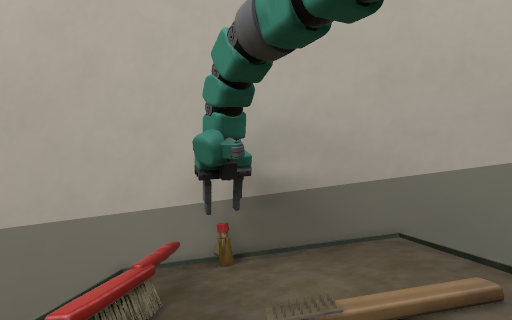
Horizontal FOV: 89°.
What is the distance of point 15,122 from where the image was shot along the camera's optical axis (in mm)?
671

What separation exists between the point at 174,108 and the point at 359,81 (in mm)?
485

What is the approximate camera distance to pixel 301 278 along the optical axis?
0.429 m

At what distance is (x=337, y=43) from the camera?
2.265 feet

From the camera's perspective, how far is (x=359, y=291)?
352 mm

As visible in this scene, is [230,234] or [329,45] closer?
[230,234]

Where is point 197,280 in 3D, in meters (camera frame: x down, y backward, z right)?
(0.226, -0.489, -0.110)

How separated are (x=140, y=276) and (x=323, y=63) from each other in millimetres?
625

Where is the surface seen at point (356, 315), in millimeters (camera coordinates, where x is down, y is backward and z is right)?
(160, -268, 103)

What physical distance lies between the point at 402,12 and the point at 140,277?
2.807 ft

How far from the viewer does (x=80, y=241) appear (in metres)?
0.635

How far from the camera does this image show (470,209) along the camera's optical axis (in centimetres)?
63.7

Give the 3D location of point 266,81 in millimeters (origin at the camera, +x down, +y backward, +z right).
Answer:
(-205, -679, 27)

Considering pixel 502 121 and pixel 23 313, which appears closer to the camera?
pixel 23 313

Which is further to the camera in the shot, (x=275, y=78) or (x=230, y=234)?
(x=275, y=78)

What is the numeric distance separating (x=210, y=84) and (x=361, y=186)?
17.17 inches

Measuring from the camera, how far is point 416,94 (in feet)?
2.206

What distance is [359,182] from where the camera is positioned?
647 mm

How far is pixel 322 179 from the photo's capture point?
2.127 ft

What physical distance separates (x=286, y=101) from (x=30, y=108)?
0.663 meters

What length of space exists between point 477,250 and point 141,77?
94.0cm
